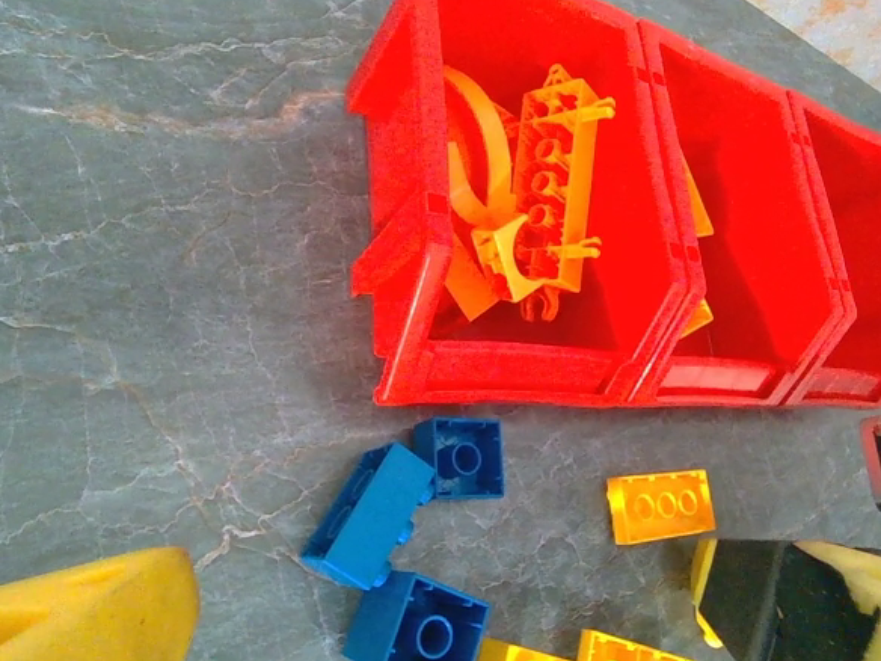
Tell me whether the studded orange lego at 658,506 is left or right of the end effector. Answer: Right
remaining end effector advance to the studded orange lego at 658,506, in meters? Answer: 0.166 m
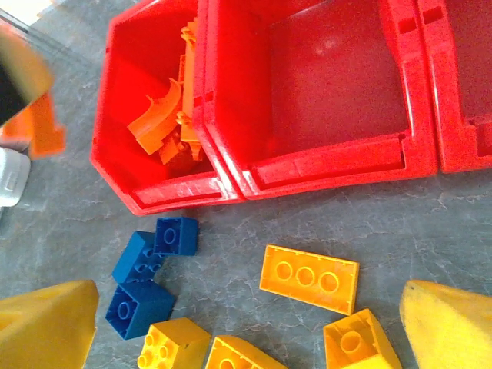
Tell me whether the blue lego at 142,304 is left or right of the end effector. Answer: Left
remaining end effector advance to the yellow lego at 177,344, in meters? Answer: 0.072 m
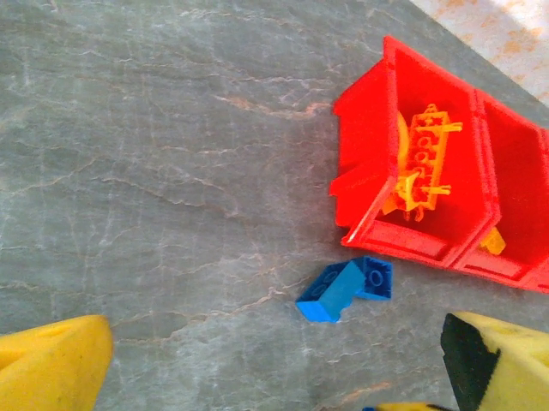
Tell me whether the blue brick at 322,301 is left or right of the end effector. Answer: Right
remaining end effector advance to the blue brick at 322,301, in meters? Answer: 0.119 m
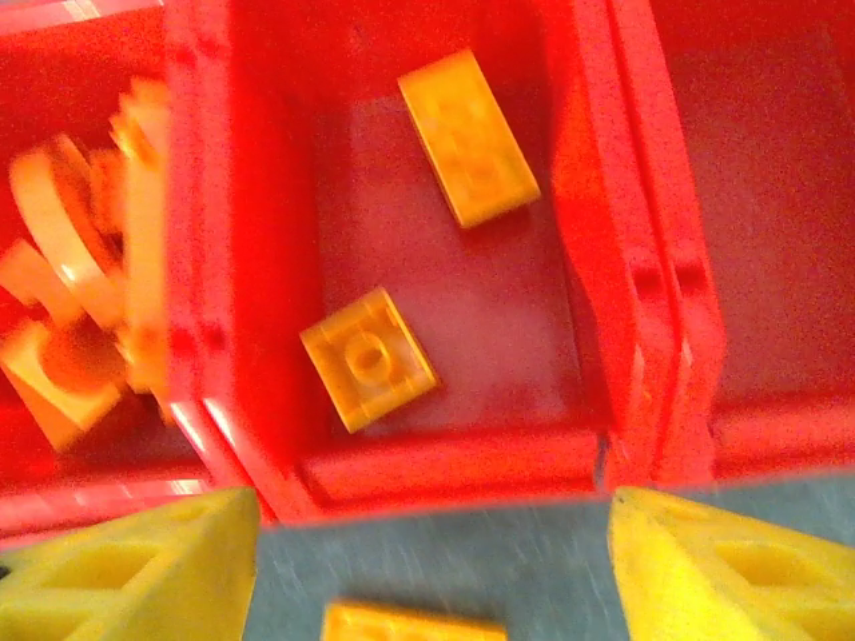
Tell me whether the yellow lego at 482,170 is left or right of the end effector. Answer: Right
remaining end effector advance to the orange lego at 28,277, in meters? Answer: 0.111 m
